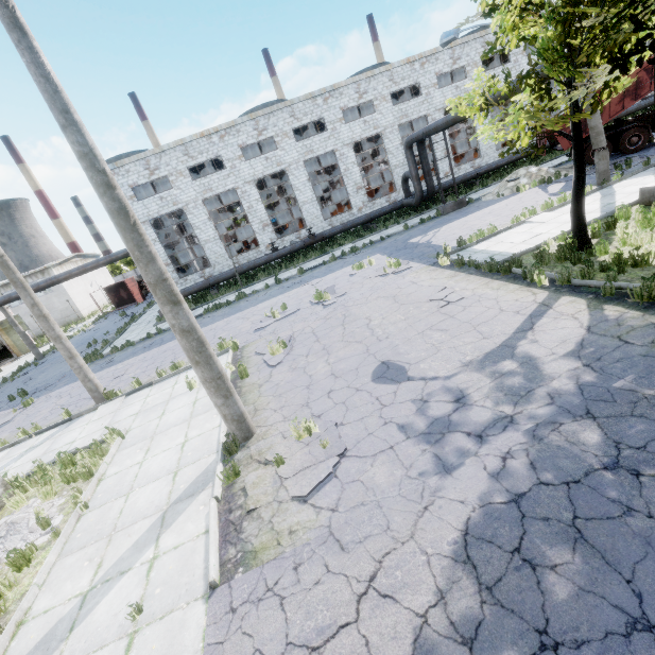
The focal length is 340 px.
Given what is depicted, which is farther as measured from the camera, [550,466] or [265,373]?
[265,373]

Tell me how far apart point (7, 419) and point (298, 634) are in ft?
57.9

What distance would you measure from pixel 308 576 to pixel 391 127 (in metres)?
33.1

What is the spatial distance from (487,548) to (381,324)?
6.83m

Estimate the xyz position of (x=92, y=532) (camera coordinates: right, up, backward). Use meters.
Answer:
(-4.31, -3.76, -6.25)

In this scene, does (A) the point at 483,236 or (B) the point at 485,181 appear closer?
(A) the point at 483,236

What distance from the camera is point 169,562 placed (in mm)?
5034

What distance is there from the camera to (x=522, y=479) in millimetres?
4244

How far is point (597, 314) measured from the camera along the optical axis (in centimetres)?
674

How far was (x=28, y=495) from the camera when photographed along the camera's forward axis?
27.4 ft

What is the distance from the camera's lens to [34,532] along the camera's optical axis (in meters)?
6.84

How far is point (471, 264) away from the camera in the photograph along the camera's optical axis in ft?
38.3

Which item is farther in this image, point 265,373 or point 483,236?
point 483,236

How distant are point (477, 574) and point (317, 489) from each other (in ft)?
8.00

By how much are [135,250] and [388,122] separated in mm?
30028

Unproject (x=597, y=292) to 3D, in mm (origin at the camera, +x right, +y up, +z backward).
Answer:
(5922, 775, -7456)

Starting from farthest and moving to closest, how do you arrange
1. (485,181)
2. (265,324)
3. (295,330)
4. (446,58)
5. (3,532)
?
1. (446,58)
2. (485,181)
3. (265,324)
4. (295,330)
5. (3,532)

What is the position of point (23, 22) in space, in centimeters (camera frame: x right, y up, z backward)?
(-421, 422, -470)

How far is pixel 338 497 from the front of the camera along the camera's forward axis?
4998 mm

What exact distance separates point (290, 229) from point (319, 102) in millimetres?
17253

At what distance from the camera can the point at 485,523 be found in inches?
155

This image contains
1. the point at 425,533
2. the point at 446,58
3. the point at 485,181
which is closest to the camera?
the point at 425,533

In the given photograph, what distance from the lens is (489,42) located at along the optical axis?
8.58m
